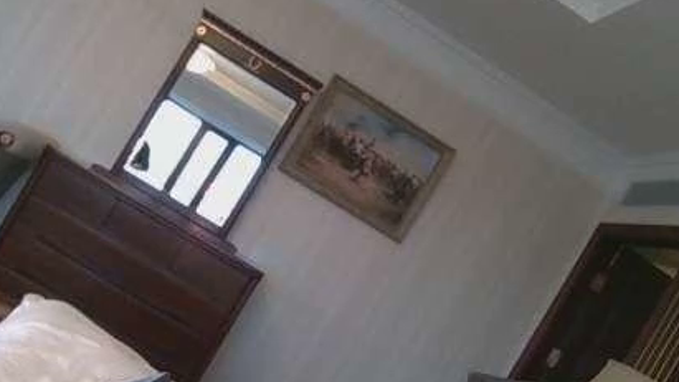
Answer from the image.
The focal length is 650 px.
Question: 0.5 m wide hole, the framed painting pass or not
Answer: Nope

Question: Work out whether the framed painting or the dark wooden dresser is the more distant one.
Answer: The framed painting

